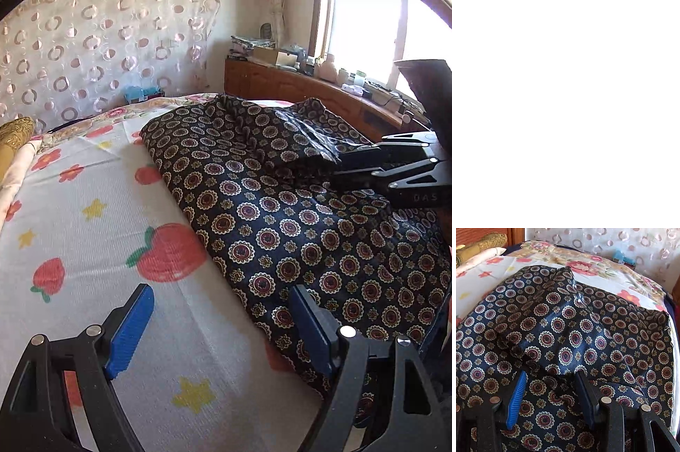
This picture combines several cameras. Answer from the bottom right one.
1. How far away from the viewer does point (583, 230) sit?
About 1.42 m.
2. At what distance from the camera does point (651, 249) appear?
About 1.26 m.
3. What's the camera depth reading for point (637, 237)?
About 1.24 m.
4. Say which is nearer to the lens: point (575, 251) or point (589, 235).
Point (575, 251).
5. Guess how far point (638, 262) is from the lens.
About 1.47 m.
